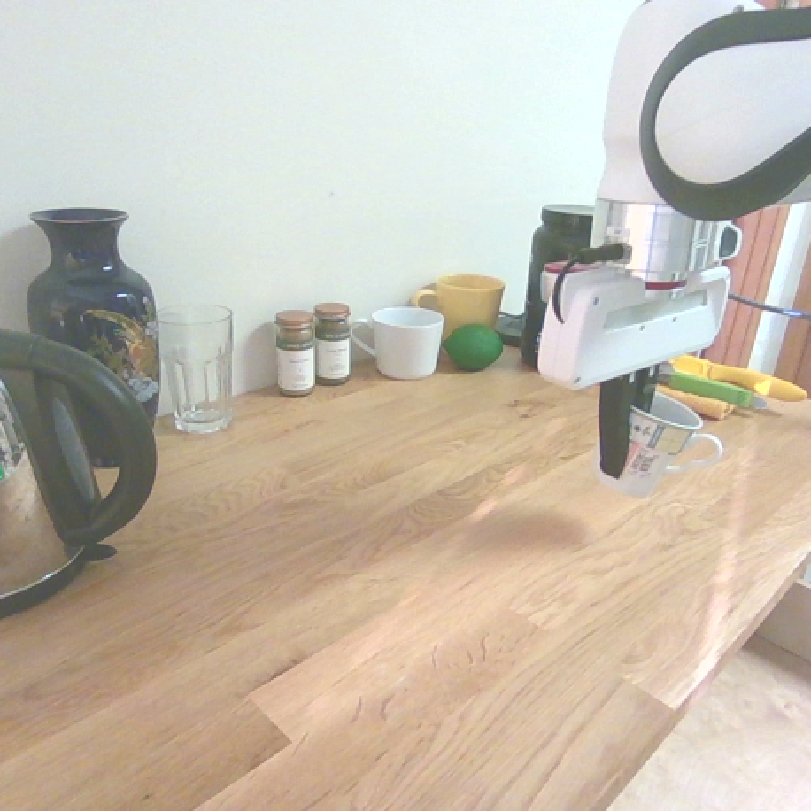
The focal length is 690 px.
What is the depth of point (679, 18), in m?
0.436
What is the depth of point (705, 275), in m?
0.538
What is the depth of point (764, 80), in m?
0.335
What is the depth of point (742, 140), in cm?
34.6
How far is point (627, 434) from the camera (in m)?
0.575
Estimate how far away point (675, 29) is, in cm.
43.8
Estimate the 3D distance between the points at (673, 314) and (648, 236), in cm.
8.7
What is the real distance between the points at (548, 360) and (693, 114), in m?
0.191
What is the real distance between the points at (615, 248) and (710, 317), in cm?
14.3
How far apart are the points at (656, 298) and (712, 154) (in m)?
0.181
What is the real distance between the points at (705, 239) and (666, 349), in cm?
9.6
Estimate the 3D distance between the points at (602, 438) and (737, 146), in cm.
28.6
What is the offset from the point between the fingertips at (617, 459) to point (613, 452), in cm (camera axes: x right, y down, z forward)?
-0.7, -0.7, -1.2
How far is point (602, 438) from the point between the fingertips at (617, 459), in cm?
2.5
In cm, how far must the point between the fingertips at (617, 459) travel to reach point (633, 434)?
2.9
